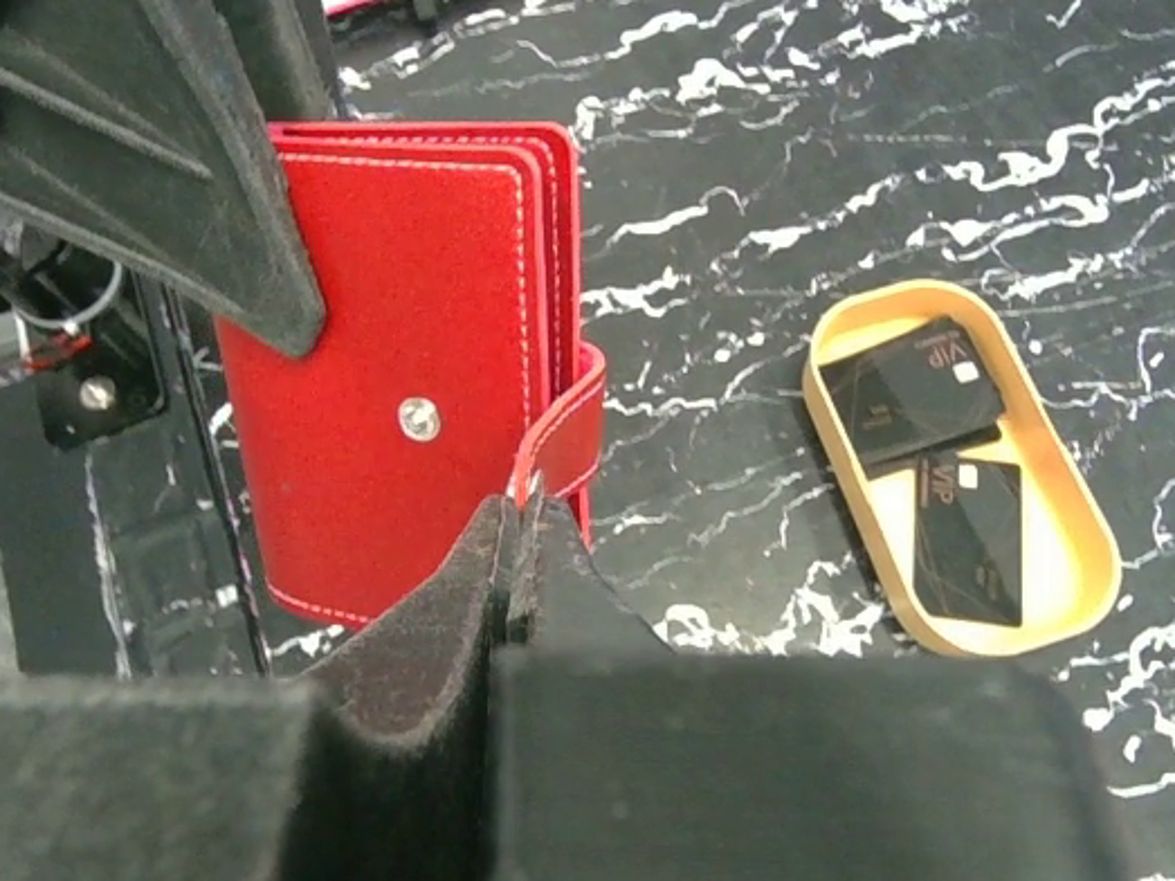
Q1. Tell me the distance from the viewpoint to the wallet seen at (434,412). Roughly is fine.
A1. Roughly 18 cm

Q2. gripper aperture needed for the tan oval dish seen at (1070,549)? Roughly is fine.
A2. Roughly 11 cm

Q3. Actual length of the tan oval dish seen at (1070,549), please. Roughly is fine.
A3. Roughly 19 cm

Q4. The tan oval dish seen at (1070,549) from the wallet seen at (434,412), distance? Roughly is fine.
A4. Roughly 41 cm

